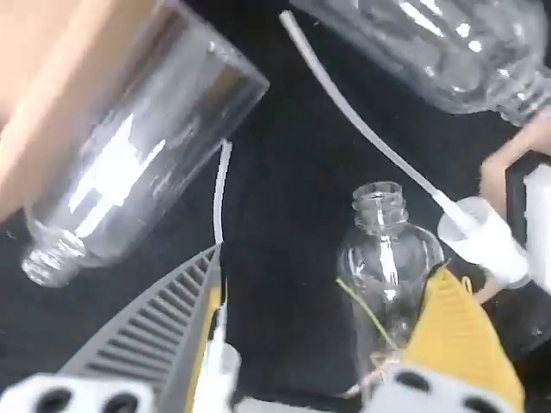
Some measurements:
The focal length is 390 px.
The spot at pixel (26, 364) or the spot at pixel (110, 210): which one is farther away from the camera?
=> spot at pixel (26, 364)
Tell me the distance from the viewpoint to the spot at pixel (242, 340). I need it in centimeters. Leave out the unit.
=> 19.8
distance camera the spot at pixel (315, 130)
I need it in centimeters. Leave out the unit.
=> 16.4
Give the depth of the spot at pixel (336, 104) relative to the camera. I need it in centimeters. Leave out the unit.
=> 16.0
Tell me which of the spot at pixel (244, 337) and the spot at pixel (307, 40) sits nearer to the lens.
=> spot at pixel (307, 40)
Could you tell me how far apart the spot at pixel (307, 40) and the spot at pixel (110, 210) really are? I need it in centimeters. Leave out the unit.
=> 9.7
